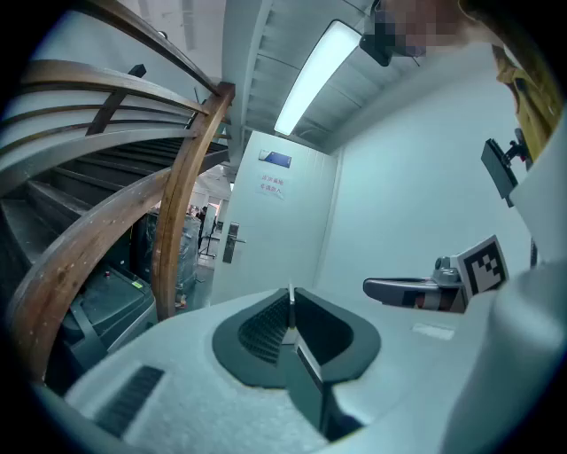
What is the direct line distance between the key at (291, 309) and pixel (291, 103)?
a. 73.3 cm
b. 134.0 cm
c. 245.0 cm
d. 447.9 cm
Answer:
b
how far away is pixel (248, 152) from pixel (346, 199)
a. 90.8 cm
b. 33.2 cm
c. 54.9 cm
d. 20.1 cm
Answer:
a
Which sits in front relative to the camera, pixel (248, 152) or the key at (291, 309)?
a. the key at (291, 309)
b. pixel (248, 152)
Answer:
a
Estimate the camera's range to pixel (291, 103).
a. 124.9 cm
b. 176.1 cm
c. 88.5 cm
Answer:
c
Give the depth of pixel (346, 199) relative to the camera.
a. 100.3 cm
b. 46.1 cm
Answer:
a
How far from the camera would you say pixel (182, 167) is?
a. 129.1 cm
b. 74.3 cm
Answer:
b
